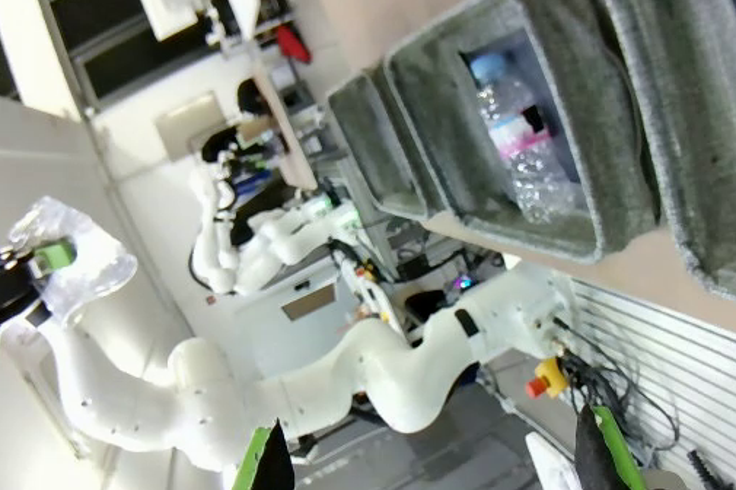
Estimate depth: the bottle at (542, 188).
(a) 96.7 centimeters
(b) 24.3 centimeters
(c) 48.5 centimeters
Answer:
(c)
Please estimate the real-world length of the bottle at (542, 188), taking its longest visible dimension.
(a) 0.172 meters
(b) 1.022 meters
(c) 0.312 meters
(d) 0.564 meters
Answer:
(a)
